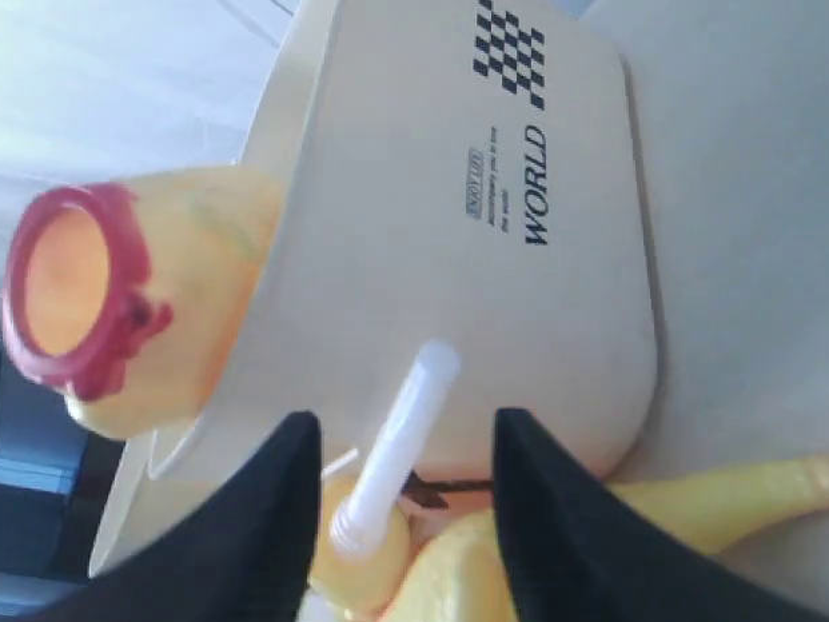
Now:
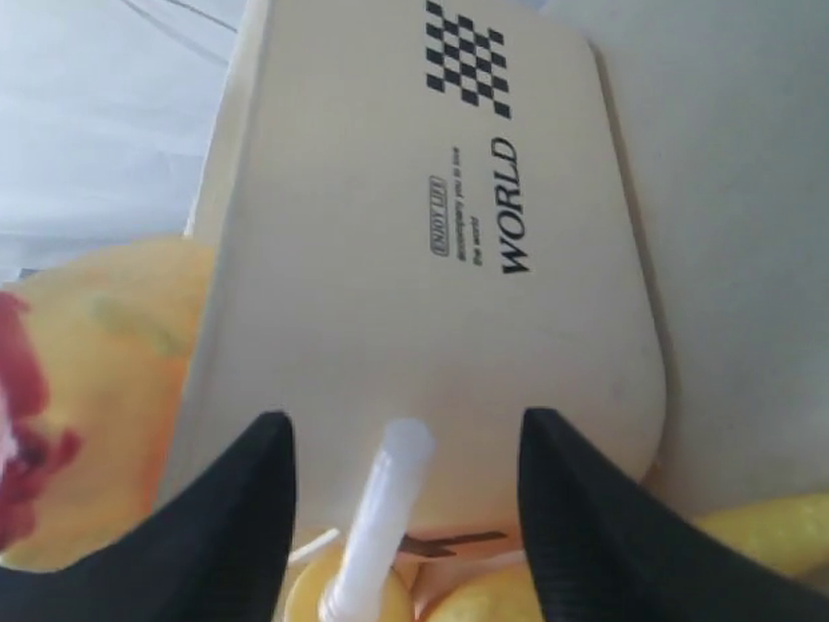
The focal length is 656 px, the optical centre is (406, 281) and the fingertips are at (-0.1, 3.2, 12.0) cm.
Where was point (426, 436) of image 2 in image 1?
[454, 356]
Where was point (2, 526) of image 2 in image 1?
[101, 376]
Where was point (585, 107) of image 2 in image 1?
[611, 113]
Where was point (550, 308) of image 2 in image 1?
[562, 280]
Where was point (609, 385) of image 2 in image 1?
[607, 355]
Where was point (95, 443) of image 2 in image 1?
[181, 323]
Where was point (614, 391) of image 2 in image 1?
[611, 362]
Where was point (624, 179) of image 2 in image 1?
[638, 182]
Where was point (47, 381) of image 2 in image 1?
[151, 259]
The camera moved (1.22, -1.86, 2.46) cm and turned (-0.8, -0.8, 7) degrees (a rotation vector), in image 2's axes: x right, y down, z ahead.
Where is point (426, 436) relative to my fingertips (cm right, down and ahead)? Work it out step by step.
In image 1: (454, 356)
Lens distortion: small
Corrected for the turn = (454, 356) rotated by (0.8, 0.8, -7) degrees = (471, 340)
Parallax in y = 340 - 436 = -96 px
Pixels from centre = 340 - 281 = 59 px
Depth = (focal length * move down - pixels from centre * move ahead) / parallax = (656 * (-1.86) - 59 * 2.46) / (-96) = (-1220.16 - 145.14) / (-96) = -1365.3 / (-96) = 14.2 cm
Right of the camera = (x - centre x) * depth / focal length = (426 - 406) * 14.2 / 656 = 0.4 cm
Down from the camera = (y - centre y) * depth / focal length = (436 - 281) * 14.2 / 656 = 3.4 cm
From the fingertips = (right, down, depth) - fingertips = (0.4, 3.4, 14.2) - (-0.1, 3.2, 12.0) = (0.5, 0.2, 2.2) cm
Between the fingers? no
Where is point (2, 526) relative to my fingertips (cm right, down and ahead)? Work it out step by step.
In image 1: (101, 376)
Lens distortion: small
Corrected for the turn = (101, 376) rotated by (0.8, 0.8, -7) degrees = (126, 402)
Parallax in x = 126 - 2 = 124 px
Pixels from centre = 126 - 406 = -280 px
Depth = (focal length * move right - pixels from centre * move ahead) / parallax = (656 * 1.22 - (-280) * 2.46) / 124 = (800.32 - (-688.8)) / 124 = 1489.12 / 124 = 12.0 cm
Right of the camera = (x - centre x) * depth / focal length = (2 - 406) * 12.0 / 656 = -7.4 cm
Down from the camera = (y - centre y) * depth / focal length = (526 - 281) * 12.0 / 656 = 4.5 cm
From the fingertips = (right, down, depth) - fingertips = (-7.4, 4.5, 12.0) - (-0.1, 3.2, 12.0) = (-7.3, 1.3, 0.0) cm
Between the fingers? no
